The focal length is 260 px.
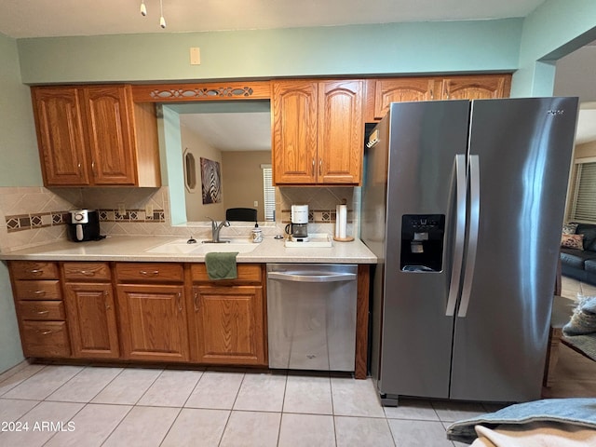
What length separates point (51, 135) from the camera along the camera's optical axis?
2.11 metres

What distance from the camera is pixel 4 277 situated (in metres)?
1.91

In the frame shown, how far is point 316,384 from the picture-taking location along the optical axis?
1846 millimetres

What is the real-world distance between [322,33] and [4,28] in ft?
7.42

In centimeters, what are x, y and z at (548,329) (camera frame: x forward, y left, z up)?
(148, -142, -60)

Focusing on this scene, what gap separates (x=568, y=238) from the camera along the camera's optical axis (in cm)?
461

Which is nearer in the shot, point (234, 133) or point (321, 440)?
point (321, 440)

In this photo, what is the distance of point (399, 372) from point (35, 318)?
2.62 metres

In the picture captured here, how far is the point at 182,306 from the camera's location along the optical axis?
1.87 m

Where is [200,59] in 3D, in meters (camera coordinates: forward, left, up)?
(1.93, 0.72, 1.21)

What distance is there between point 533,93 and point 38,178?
12.2 ft

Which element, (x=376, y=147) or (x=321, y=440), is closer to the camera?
(x=321, y=440)

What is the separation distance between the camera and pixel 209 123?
2.65 m

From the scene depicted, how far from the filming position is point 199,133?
2.78 m

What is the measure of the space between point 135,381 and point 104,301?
0.62 metres

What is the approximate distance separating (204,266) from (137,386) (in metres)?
0.96

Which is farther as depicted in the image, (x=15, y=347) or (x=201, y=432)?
(x=15, y=347)

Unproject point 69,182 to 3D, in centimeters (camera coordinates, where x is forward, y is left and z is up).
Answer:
(216, 189, 34)

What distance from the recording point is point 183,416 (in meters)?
1.58

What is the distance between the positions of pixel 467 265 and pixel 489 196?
1.26 feet

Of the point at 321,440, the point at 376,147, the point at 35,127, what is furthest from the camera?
the point at 35,127

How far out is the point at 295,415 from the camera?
1.59 metres

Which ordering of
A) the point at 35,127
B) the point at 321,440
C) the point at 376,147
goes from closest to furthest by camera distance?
the point at 321,440 < the point at 376,147 < the point at 35,127
